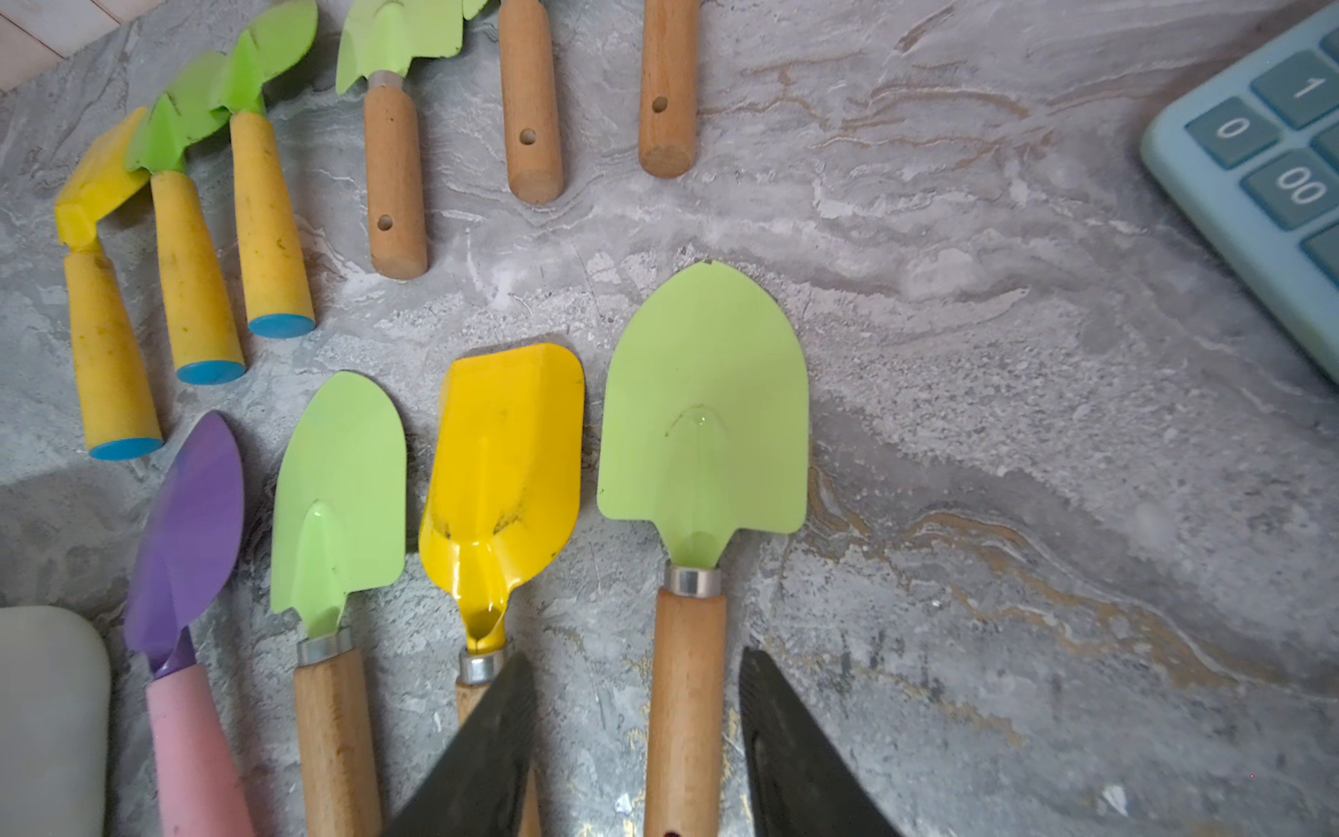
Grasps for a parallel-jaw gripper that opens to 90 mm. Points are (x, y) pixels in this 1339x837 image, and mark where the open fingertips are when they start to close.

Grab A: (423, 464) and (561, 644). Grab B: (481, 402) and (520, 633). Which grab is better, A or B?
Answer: A

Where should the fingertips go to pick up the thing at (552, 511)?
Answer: [[424, 455], [587, 576]]

